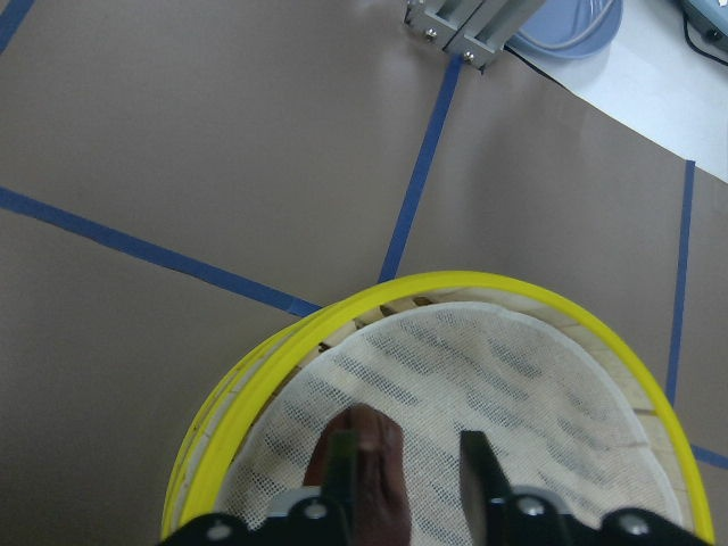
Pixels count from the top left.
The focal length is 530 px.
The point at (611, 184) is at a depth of 16.3 in.
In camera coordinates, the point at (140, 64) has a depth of 11.8 in.
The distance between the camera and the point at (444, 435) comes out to 9.0 in.
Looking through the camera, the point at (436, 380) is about 9.0 in away.
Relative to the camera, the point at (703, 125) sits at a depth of 21.9 in.
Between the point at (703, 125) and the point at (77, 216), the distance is 23.3 in.
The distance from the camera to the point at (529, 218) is 14.9 in.
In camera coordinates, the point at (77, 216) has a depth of 10.7 in.
